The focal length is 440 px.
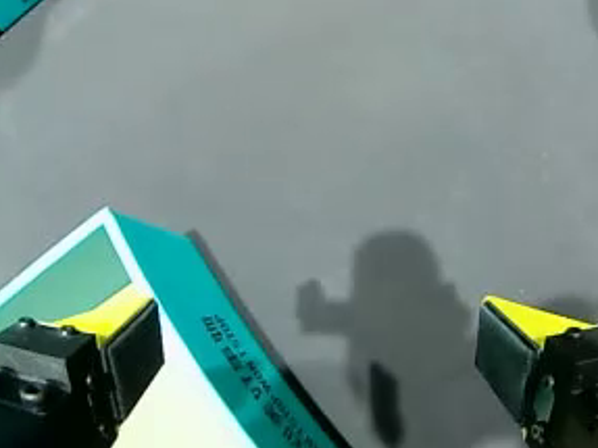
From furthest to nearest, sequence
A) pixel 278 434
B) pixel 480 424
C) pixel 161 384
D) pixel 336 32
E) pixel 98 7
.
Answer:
pixel 98 7 → pixel 336 32 → pixel 161 384 → pixel 480 424 → pixel 278 434

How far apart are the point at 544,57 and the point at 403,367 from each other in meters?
0.330

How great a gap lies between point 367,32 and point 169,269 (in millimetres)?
289

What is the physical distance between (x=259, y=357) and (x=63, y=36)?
0.431 meters

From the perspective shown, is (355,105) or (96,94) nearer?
(355,105)

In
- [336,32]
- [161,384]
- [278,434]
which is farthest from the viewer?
[336,32]

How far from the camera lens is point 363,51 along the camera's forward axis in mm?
398

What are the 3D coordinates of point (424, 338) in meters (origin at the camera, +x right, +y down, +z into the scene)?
(0.102, 0.100, 0.354)

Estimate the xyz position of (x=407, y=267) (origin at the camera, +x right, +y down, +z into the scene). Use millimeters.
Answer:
(90, 39, 365)

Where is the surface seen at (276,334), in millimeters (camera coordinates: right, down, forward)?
(-20, 95, 372)

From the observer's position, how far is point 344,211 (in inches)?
14.92

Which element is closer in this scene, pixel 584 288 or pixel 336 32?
pixel 584 288

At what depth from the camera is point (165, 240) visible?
0.329 metres

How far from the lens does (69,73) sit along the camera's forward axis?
17.38 inches

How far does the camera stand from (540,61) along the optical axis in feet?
1.221

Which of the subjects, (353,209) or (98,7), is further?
(98,7)

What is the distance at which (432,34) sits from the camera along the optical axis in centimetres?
39.1

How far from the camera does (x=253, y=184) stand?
393 millimetres

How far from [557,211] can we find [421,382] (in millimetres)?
194

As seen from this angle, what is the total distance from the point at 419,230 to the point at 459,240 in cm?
3.6

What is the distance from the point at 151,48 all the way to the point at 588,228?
47.9 centimetres

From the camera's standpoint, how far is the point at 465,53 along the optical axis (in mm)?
384

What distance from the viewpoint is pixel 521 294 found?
1.139 feet
